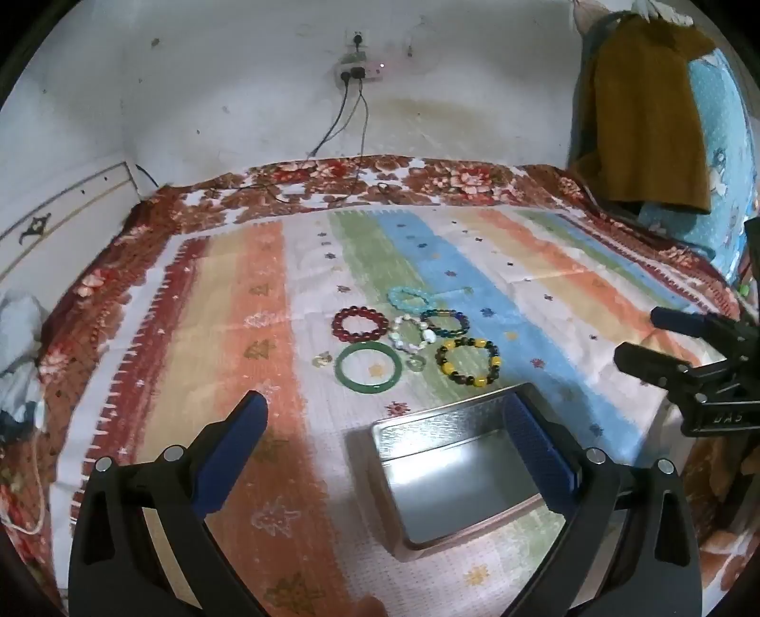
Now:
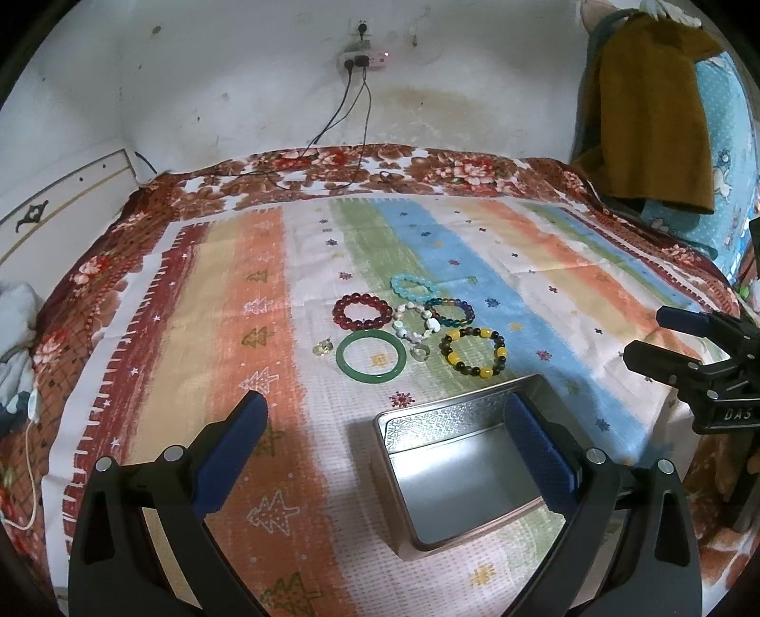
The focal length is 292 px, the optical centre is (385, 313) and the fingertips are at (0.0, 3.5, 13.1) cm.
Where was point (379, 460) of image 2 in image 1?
[374, 466]
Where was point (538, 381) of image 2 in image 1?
[530, 389]
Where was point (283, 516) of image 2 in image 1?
[285, 519]
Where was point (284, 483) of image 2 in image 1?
[286, 489]
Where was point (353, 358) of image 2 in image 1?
[351, 369]
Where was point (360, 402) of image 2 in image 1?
[359, 412]
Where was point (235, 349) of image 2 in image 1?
[238, 361]
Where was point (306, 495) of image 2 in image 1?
[307, 499]
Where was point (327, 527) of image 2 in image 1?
[328, 529]
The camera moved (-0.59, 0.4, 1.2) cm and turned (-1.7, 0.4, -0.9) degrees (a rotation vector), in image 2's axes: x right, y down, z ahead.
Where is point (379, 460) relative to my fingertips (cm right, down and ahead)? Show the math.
Match in image 1: (374, 466)
Lens distortion: too large to triangulate
Estimated depth: about 16.6 cm
Right of the camera: about -0.4 cm
Down from the camera: about 9.1 cm
Offset = (right, down, depth) - fingertips = (-0.4, 9.1, 16.6) - (0.0, 3.5, 13.1) = (-0.4, 5.6, 3.5) cm
Between the fingers? no
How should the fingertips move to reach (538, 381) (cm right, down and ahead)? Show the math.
Match in image 1: (530, 389)
Lens distortion: too large to triangulate
Estimated depth: about 20.9 cm
Right of the camera: about 12.5 cm
Down from the camera: about 5.5 cm
Offset = (right, down, depth) - fingertips = (12.5, 5.5, 20.9) - (0.0, 3.5, 13.1) = (12.5, 2.0, 7.8) cm
Between the fingers? no
